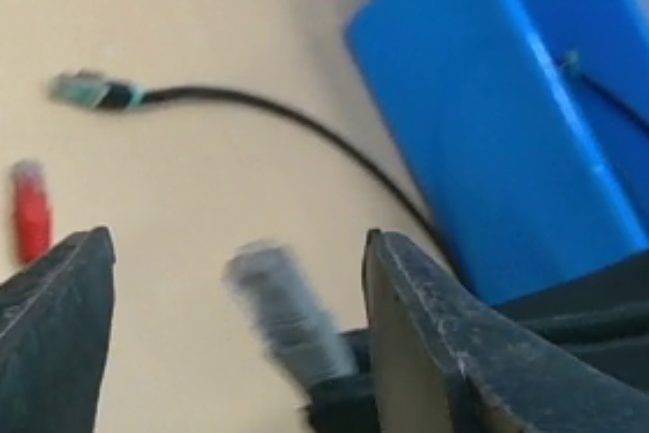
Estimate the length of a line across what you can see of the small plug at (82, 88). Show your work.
Physical span ≈ 4.3 cm
Edge pixels: (49, 83), (139, 98)
Span in pixels = √((139 - 49)² + (98 - 83)²) = 91 px
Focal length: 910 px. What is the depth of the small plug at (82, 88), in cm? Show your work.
Distance from the camera = focal length · physical span / span in pixels = 910 · 4.3 / 91 = 43.0 cm
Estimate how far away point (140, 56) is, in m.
0.46
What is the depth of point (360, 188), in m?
0.56
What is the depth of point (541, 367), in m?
0.09
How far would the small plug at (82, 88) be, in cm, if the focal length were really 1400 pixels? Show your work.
Distance from the camera = focal length · physical span / span in pixels = 1400 · 4.3 / 91 = 66.2 cm
